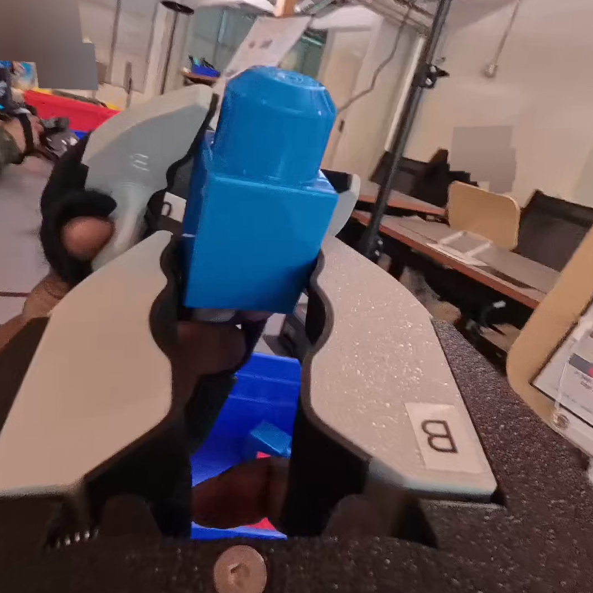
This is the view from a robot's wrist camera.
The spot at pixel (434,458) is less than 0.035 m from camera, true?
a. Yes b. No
b

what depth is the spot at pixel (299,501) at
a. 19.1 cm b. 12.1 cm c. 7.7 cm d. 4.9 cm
b

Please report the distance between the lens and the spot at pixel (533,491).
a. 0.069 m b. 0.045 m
a

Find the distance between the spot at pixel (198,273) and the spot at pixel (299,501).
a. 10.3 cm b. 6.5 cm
b

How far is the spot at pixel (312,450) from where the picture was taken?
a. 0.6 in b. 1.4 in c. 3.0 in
c

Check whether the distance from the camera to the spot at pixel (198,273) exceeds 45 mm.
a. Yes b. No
a

